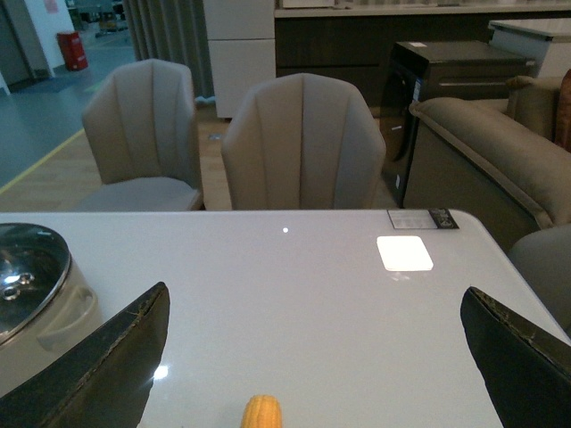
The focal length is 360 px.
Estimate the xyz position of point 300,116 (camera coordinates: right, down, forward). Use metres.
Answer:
(0.044, -0.309, 1.078)

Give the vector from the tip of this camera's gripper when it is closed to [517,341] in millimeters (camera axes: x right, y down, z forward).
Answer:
(44, 5, -22)

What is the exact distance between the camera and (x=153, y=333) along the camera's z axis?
88 millimetres

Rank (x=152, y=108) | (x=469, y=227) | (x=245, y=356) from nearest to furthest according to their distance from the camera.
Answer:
(x=245, y=356), (x=469, y=227), (x=152, y=108)

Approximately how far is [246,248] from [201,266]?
0.313 feet

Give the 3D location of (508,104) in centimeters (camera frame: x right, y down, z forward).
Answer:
(100.7, -51.3, 158.8)

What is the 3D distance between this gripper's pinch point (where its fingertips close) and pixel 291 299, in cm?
49.8

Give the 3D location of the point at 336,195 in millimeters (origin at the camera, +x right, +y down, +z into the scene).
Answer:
(169, -75, 1178)

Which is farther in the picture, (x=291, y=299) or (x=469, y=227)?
(x=469, y=227)

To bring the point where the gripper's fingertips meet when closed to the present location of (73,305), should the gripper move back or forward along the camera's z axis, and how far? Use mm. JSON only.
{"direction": "forward", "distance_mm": 299}

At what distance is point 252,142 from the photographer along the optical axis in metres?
1.056

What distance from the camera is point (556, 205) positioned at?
96.8cm

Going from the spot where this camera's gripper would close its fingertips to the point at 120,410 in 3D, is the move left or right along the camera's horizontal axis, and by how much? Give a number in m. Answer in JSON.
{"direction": "left", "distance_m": 0.044}

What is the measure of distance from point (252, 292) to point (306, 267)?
114 mm

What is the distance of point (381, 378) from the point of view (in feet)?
1.525

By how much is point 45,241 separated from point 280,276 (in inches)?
14.14

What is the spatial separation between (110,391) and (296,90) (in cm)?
106.0

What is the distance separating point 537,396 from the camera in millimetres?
74

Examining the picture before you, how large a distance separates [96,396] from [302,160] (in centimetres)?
109.9

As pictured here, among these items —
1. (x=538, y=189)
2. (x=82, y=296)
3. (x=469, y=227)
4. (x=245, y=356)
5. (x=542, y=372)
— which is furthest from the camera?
(x=538, y=189)

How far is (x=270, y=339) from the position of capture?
518mm

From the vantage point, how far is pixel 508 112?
1.577 meters

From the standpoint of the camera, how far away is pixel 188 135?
4.466 ft

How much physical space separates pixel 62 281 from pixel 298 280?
14.03 inches

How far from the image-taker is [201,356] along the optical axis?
49.2 centimetres

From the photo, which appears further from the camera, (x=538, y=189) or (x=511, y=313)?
(x=538, y=189)

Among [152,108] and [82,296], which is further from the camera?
[152,108]
